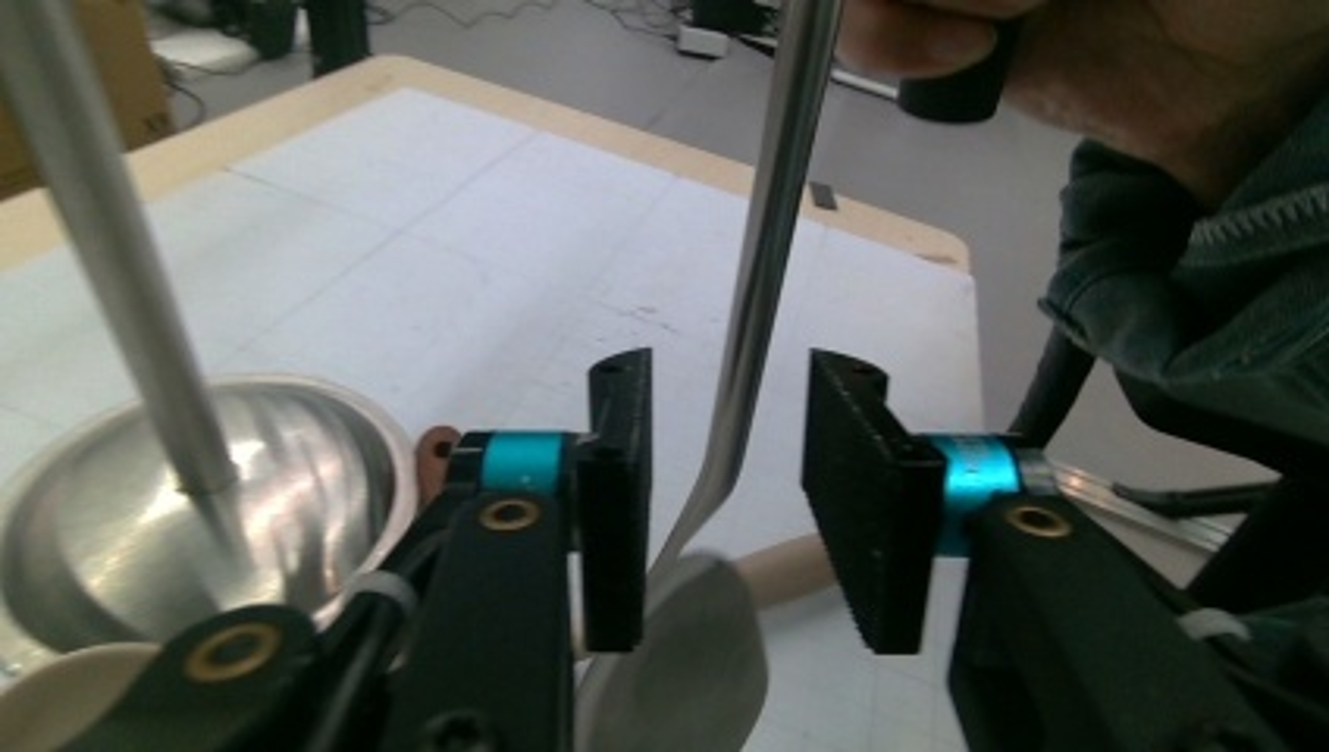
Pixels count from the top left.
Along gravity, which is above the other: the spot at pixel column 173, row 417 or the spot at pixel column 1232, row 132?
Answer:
spot at pixel column 1232, row 132
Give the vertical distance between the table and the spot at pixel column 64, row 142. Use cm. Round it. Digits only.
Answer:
15
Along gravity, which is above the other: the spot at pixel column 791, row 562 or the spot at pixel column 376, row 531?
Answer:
spot at pixel column 791, row 562
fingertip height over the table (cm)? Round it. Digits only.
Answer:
17
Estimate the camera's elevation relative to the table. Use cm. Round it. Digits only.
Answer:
25
